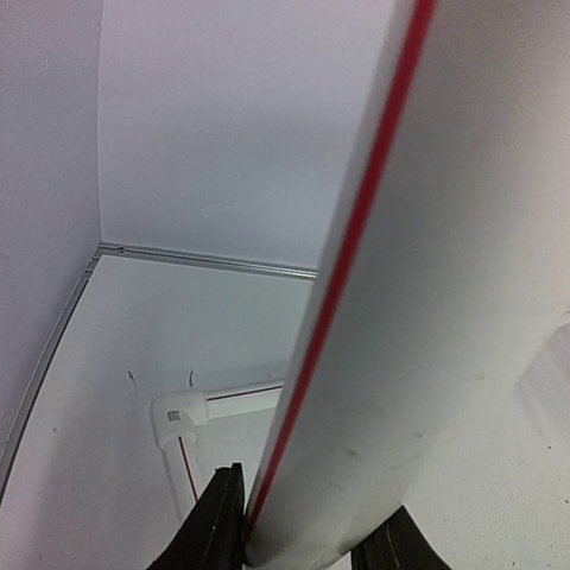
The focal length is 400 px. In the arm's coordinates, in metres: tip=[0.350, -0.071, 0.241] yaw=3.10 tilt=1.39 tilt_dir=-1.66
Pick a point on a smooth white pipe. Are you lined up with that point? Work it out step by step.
Smooth white pipe: pixel (512, 175)
Going straight down, the gripper lands at: (304, 482)
Gap right in the picture ~ 0.000 m
Gap up in the picture ~ -0.009 m (measured parallel to the ground, though from here the point appears above the landing spot)
Picture right, in the arm's axes = (cos(yaw), sin(yaw)) = (cos(3.10), sin(3.10)) = (-0.999, 0.042)
Picture up, in the arm's axes = (-sin(yaw), cos(yaw)) = (-0.042, -0.999)
Move = gap right * picture right + gap up * picture up = 0.000 * (-0.999, 0.042) + (-0.009) * (-0.042, -0.999) = (0.000, 0.009) m
Target = tip + move = (0.350, -0.071) + (0.000, 0.009) = (0.350, -0.062) m
Distance to move = sqrt(0.000**2 + 0.009**2) = 0.009 m
Lined up (within 0.02 m)? 0.009 < 0.02, so yes
